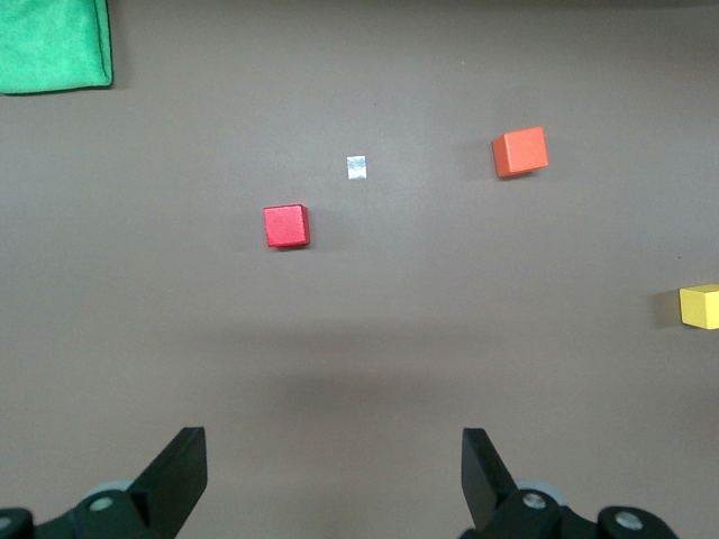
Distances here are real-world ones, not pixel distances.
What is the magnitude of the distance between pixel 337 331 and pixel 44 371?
414 mm

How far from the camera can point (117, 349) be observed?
0.601m

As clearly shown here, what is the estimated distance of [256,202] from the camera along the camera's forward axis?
0.583 metres

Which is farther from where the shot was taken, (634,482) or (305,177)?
(634,482)

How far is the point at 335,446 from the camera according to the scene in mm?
618

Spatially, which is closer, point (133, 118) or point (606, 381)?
point (133, 118)

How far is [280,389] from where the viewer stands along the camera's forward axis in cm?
60.9

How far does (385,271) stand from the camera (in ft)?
1.950

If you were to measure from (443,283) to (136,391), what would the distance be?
1.490 ft

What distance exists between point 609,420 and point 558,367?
0.362 ft

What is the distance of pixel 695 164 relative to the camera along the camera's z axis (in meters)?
0.584

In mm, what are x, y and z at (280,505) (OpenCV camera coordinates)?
(-120, 336, 627)

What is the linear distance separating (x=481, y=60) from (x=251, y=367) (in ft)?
1.696

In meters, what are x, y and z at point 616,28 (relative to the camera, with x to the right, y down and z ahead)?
(0.331, -0.322, 0.565)

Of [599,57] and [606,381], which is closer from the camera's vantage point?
[599,57]

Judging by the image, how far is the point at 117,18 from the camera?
1.828ft

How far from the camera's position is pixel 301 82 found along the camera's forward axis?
568 millimetres

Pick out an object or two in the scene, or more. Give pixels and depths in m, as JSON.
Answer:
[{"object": "orange-red cube", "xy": [519, 152], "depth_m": 0.535}, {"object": "green cloth", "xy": [55, 46], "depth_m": 0.545}, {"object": "deep red cube", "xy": [287, 225], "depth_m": 0.542}, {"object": "yellow cube", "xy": [699, 307], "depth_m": 0.574}]
